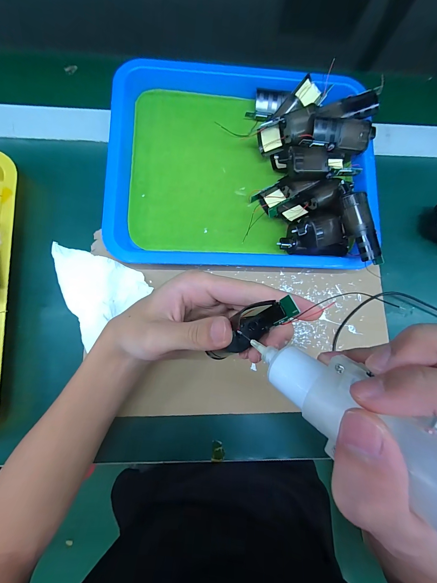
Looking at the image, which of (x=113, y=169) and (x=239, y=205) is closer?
(x=113, y=169)

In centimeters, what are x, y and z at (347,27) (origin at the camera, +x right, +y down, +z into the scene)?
(34.2, -69.7, 66.7)

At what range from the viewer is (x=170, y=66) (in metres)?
0.324

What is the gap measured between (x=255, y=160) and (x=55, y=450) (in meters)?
0.387

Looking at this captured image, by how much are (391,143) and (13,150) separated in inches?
21.41

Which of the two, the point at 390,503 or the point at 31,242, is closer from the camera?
the point at 390,503

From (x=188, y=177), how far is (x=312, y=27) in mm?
735

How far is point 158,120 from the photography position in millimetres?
337

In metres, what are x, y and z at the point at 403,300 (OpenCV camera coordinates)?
(0.243, 0.012, 0.331)

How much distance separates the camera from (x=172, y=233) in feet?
1.049

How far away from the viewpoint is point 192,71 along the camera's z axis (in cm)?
33.4

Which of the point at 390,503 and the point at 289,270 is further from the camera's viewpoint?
the point at 289,270

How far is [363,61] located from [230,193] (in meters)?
0.741

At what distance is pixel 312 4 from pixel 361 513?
102.1 centimetres

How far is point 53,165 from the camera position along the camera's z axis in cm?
33.8

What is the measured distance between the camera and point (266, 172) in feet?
1.118

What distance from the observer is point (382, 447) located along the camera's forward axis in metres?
0.081

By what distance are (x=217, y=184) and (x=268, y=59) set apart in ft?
2.332

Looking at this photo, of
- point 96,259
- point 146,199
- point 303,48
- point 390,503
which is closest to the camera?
point 390,503

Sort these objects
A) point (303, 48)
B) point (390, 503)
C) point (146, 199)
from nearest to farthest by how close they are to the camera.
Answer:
point (390, 503) < point (146, 199) < point (303, 48)

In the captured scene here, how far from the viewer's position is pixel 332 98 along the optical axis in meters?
0.348

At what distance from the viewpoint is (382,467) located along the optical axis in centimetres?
8.0

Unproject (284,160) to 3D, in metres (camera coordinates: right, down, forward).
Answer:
(0.080, -0.160, 0.309)
